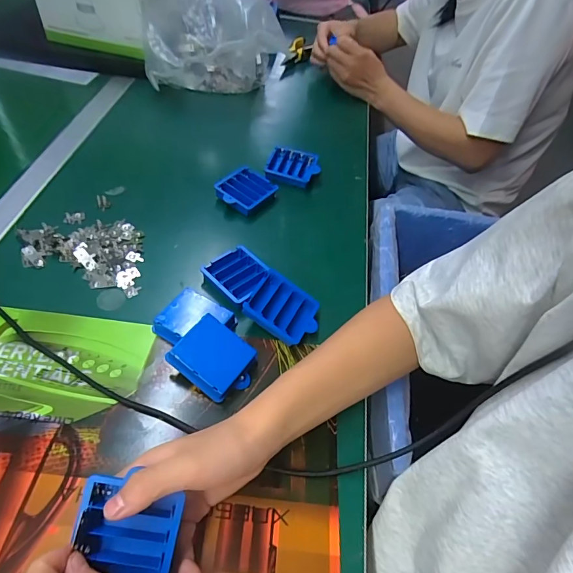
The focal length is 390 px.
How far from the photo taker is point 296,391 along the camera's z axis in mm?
304

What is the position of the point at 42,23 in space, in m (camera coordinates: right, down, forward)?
(-0.458, -0.483, 0.762)

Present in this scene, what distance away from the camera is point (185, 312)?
1.343 ft

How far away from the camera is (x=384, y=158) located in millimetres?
1072

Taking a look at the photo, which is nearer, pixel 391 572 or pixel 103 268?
pixel 391 572

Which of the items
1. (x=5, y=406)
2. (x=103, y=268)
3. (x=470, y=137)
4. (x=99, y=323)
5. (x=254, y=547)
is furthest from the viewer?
(x=470, y=137)

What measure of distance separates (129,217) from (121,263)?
0.086 meters

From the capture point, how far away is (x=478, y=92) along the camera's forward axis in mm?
720

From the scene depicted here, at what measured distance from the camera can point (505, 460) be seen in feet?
0.884

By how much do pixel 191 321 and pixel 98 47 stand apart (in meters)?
0.653

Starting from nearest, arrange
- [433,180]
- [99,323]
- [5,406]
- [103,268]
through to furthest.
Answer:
[5,406] → [99,323] → [103,268] → [433,180]

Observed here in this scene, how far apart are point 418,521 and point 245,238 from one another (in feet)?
1.204

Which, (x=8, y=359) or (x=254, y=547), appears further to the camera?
(x=8, y=359)

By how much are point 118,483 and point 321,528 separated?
165 millimetres

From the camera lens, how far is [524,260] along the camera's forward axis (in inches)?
11.16

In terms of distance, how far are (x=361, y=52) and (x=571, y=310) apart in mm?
672

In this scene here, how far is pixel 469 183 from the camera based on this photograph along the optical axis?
2.964 feet

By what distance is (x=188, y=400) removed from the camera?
14.20 inches

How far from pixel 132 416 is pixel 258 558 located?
0.534 feet

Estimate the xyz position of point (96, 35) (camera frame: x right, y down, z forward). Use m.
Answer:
(-0.356, -0.460, 0.764)

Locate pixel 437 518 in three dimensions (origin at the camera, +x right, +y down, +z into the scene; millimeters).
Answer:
(122, 191, 307)

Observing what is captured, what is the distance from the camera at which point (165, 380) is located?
372mm

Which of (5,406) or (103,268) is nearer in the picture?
(5,406)
